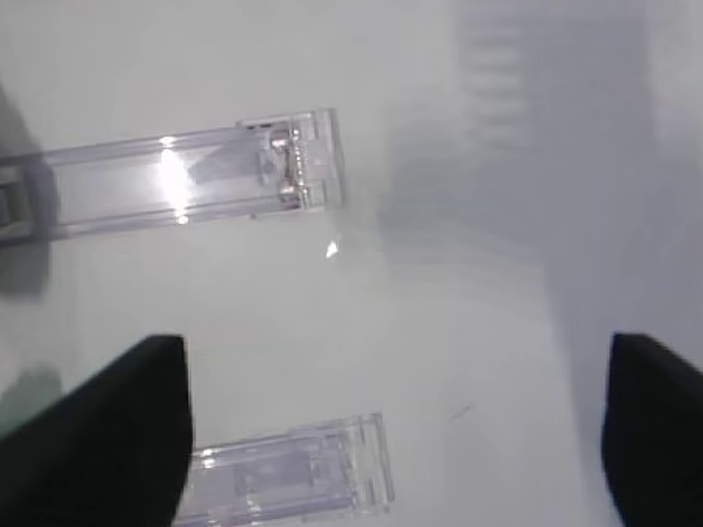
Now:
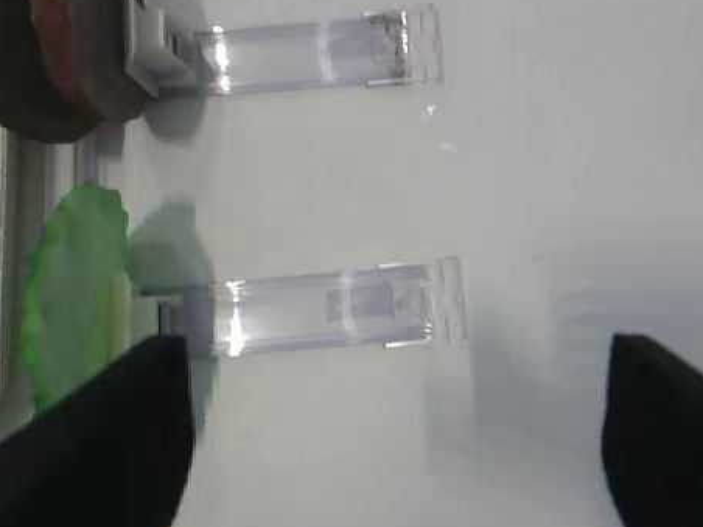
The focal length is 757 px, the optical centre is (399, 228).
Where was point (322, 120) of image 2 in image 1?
[203, 261]
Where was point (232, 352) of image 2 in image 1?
out of view
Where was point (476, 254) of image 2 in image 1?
[401, 408]
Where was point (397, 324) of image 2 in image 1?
[316, 492]
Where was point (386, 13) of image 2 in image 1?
[270, 121]
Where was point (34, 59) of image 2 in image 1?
out of view
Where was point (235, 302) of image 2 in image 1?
hidden
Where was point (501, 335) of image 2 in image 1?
[432, 493]
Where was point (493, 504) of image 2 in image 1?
out of view
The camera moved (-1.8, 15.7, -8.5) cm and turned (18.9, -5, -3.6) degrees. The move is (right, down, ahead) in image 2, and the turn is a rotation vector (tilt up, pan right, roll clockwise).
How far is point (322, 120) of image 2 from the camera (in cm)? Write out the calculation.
In image 1: (203, 261)
Lens distortion: small
Corrected for the turn = (203, 261) rotated by (-18.9, 5, 3.6) degrees = (252, 510)
Shift in y = 510 − 120 = 390 px
Pixels from centre = 510 − 228 = 282 px
Depth = (focal length × move down − pixels from centre × move ahead) / shift = (757 × 15.7 − 282 × (-8.5)) / 390 = (11884.9 − (-2397)) / 390 = 14281.9 / 390 = 36.6 cm
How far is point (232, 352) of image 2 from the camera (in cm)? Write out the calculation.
In image 1: out of view, so can't triangulate
Depth ≈ 34.8 cm
